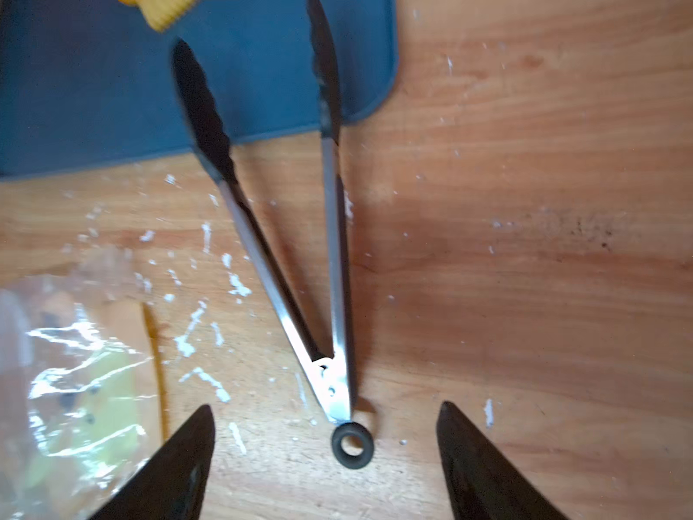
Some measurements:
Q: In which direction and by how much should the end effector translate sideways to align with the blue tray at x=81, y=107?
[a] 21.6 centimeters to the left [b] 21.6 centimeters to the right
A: a
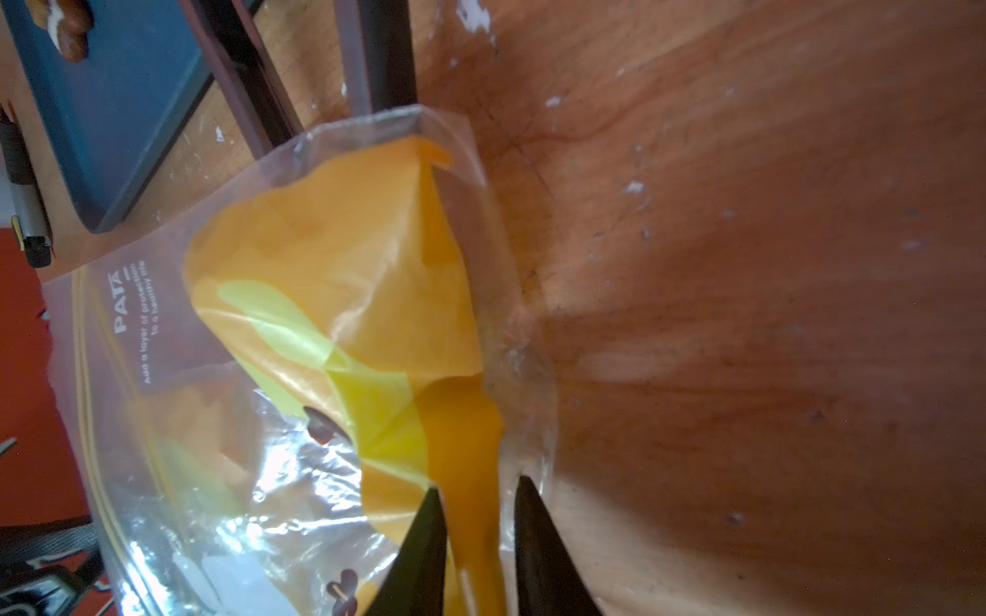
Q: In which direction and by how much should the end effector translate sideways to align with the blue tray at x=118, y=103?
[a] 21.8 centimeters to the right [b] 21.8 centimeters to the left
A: b
